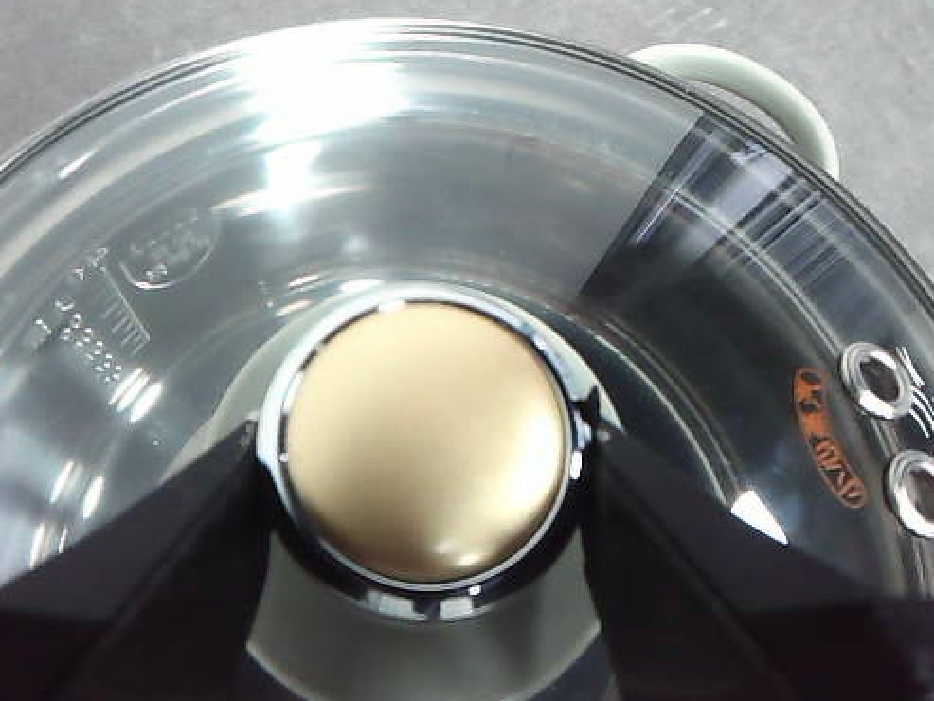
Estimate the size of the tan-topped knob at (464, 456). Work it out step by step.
Real span ~ 3.6 cm
Endpoints: (294, 393), (560, 492)
Apparent span = sqrt((560 - 294)**2 + (492 - 393)**2) = 284 px
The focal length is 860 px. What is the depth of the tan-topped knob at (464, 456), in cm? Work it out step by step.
Depth = focal length * real span / apparent span = 860 * 3.6 / 284 = 10.9 cm
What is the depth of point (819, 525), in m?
0.195
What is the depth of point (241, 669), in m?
0.114
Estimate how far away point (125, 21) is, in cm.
39.8
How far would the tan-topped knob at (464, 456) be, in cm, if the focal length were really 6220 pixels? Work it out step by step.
Depth = focal length * real span / apparent span = 6220 * 3.6 / 284 = 78.8 cm
